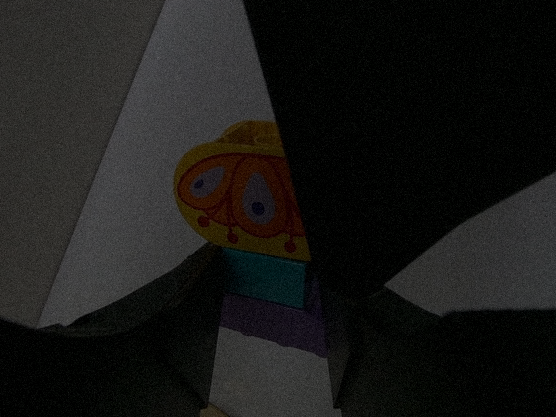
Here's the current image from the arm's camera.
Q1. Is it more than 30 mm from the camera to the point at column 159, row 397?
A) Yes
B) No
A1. A) Yes

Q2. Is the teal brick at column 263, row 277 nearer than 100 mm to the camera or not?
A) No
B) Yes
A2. A) No

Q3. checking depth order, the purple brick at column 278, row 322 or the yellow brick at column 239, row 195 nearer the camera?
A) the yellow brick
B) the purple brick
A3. A) the yellow brick

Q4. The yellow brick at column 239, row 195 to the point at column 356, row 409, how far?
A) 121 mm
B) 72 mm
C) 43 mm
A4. B) 72 mm

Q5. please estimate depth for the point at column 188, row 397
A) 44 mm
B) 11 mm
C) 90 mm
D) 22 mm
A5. C) 90 mm

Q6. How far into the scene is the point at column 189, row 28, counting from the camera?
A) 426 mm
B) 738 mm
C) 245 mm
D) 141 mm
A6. A) 426 mm

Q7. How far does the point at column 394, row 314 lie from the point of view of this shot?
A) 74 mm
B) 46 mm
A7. A) 74 mm

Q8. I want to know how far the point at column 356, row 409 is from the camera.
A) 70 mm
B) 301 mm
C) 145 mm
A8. A) 70 mm

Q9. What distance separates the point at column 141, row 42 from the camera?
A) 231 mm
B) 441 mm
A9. B) 441 mm

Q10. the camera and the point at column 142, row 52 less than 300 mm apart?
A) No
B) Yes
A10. A) No

